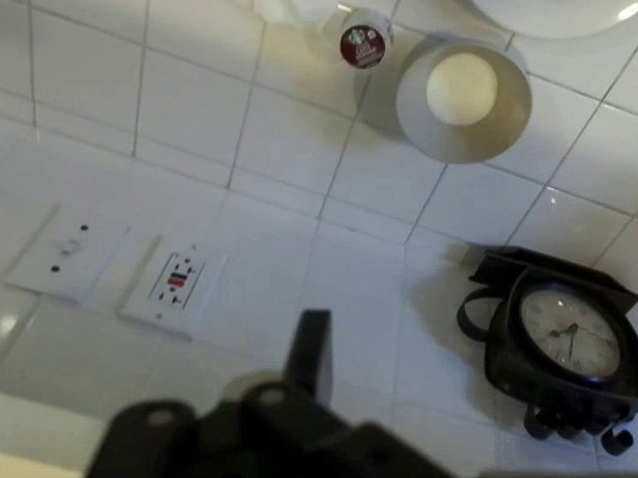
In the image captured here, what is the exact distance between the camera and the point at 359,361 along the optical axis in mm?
617

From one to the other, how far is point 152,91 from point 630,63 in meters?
0.479

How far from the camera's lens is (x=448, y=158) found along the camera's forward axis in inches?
23.82

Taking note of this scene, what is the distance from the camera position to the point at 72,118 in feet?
2.398

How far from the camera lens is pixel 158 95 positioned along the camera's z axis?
2.265 feet

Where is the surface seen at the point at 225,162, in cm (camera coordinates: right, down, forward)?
(-10.4, -8.6, 73.3)

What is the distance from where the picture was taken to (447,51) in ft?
1.898

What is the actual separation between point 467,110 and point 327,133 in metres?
0.155

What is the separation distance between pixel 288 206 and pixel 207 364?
0.248m

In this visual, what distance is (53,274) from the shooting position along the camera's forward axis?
60.3 centimetres

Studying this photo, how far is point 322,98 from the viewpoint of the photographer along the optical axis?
65.7 cm

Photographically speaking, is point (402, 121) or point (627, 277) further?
point (627, 277)

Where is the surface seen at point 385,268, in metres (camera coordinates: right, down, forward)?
(0.078, 0.034, 0.725)

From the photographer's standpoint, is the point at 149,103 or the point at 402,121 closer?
the point at 402,121

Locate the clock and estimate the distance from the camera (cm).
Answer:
[572, 335], 66.0 cm

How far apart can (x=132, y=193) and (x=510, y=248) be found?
0.433m

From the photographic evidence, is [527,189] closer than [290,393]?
No

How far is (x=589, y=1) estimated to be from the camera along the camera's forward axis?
53.4 cm
